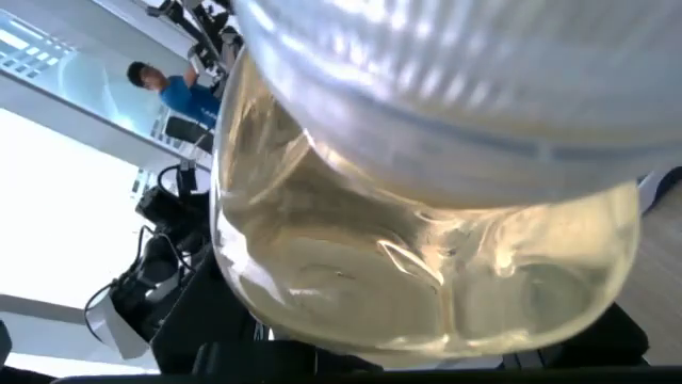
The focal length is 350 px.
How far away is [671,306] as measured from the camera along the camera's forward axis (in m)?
0.389

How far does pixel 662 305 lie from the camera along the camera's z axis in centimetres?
39.5

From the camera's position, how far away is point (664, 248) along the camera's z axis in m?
0.417

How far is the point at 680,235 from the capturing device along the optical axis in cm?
41.2

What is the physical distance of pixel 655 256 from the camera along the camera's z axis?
1.376 ft

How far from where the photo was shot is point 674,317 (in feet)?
1.261
